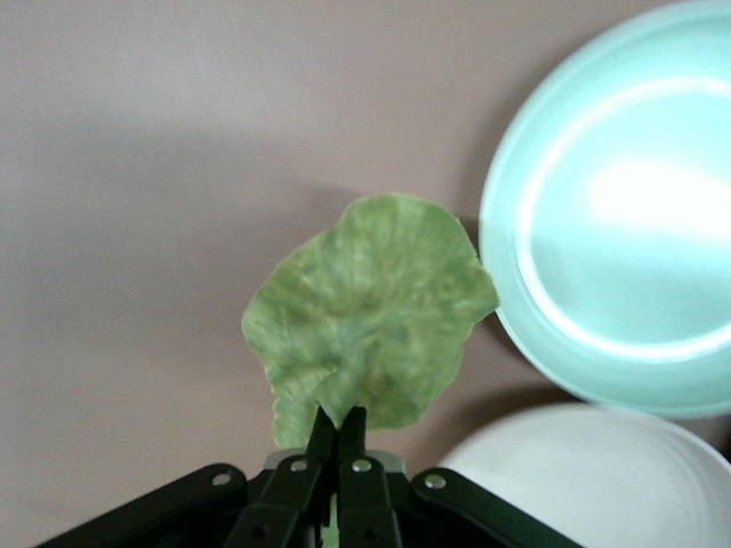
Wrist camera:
Query: farther from camera: the spot at pixel (187, 333) or the lettuce at (370, 309)?
Result: The spot at pixel (187, 333).
